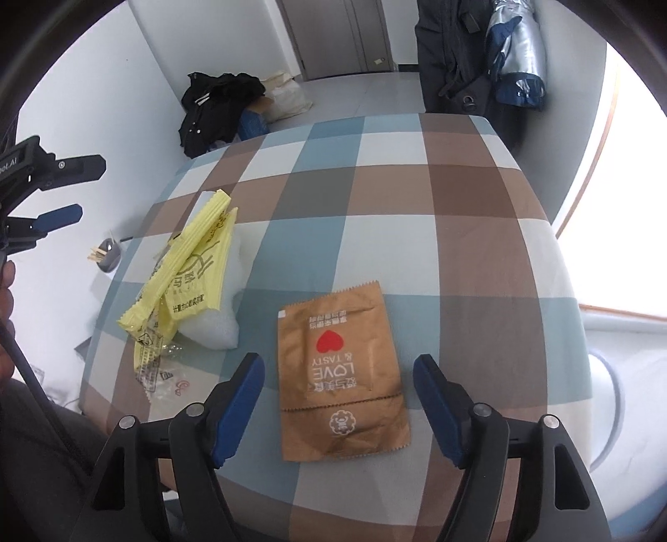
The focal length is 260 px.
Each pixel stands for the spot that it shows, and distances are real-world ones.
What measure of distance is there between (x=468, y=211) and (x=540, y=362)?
0.367 feet

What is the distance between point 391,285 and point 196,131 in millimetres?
1088

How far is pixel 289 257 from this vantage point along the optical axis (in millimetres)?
175

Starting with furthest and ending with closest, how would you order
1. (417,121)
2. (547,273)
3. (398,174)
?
1. (417,121)
2. (398,174)
3. (547,273)

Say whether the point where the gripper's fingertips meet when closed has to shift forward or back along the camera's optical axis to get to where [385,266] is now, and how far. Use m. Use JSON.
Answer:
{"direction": "forward", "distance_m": 0.025}

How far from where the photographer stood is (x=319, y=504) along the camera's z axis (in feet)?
0.32

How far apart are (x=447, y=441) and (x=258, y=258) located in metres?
0.17

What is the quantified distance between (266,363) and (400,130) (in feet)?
0.83

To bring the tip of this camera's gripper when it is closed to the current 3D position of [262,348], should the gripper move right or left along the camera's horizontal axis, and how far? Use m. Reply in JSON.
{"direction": "left", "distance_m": 0.048}

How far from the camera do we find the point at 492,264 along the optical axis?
13.7cm

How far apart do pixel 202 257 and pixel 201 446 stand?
3.82 inches

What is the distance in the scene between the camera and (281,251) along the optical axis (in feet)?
0.59

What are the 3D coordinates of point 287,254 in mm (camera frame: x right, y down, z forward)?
(-37, -25, 177)

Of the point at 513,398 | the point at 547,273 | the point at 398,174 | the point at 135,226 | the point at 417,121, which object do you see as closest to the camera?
the point at 513,398

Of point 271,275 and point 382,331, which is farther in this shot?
point 271,275

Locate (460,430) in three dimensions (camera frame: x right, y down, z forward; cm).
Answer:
(3.7, 4.3, 6.3)

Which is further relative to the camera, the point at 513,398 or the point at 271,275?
the point at 271,275

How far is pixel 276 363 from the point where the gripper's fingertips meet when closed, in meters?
0.04

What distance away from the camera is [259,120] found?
1.12 m

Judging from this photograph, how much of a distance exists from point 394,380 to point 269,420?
2.82 inches

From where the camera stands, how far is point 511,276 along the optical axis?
0.425ft

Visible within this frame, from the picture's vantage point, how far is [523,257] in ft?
0.43

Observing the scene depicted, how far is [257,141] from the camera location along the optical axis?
0.928ft

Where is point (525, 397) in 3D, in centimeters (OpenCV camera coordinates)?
(9.5, 5.5, 9.7)

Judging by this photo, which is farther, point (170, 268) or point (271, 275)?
point (271, 275)

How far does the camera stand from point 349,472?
4.06 inches

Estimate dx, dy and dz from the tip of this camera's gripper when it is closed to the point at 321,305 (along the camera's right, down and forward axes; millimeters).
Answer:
(-11, -28, 13)
